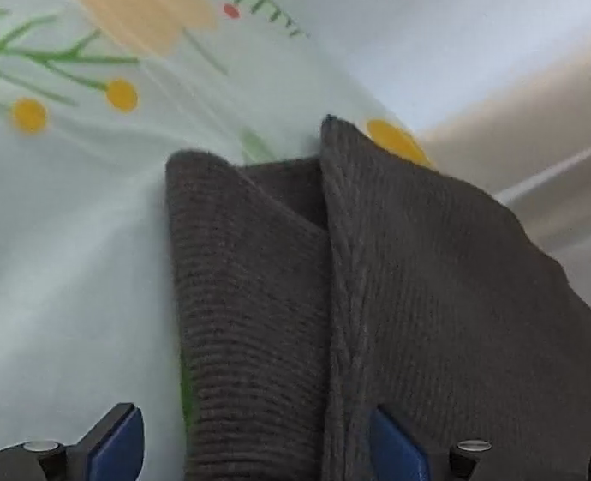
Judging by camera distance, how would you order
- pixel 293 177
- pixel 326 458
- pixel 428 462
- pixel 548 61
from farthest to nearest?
pixel 548 61 → pixel 293 177 → pixel 326 458 → pixel 428 462

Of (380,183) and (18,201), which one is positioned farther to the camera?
(380,183)

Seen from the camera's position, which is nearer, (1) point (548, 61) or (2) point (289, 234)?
(2) point (289, 234)

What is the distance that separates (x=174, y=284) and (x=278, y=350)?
1.55 inches

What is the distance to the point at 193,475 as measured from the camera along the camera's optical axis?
0.541ft

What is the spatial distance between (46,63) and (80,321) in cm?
9.4

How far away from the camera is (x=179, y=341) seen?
0.194 metres

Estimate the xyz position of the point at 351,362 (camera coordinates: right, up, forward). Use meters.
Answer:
(0.018, -0.038, 0.199)

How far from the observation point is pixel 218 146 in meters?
0.246

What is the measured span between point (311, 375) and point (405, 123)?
8.70 inches

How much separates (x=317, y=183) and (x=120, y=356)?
0.115 meters

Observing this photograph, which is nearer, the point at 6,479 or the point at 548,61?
the point at 6,479

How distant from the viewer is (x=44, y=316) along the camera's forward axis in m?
0.168

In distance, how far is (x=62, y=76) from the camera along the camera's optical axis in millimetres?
208

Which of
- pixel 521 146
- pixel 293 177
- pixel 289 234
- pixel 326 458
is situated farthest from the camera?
pixel 521 146

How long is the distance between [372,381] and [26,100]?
0.472 ft

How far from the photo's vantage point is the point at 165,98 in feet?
0.781

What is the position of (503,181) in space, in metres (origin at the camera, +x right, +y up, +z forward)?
(0.132, 0.038, 0.392)

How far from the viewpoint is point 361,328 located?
0.208m

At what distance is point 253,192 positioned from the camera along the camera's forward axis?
0.733 feet

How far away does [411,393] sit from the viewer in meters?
0.205

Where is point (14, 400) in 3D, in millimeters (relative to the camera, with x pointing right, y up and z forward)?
(-72, -41, 151)

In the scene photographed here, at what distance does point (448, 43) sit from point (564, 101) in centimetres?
7.4
